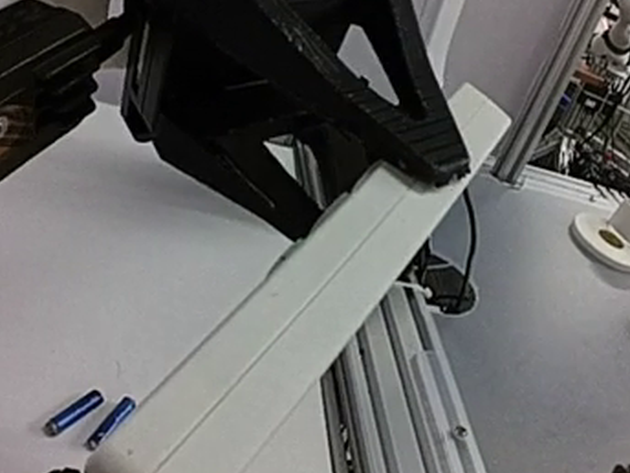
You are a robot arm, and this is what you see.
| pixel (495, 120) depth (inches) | 6.6 |
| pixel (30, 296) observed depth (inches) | 17.1 |
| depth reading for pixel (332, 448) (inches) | 16.5 |
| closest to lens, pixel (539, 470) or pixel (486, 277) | pixel (539, 470) |
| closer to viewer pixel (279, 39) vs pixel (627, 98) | pixel (279, 39) |
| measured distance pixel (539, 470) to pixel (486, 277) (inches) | 9.6 |
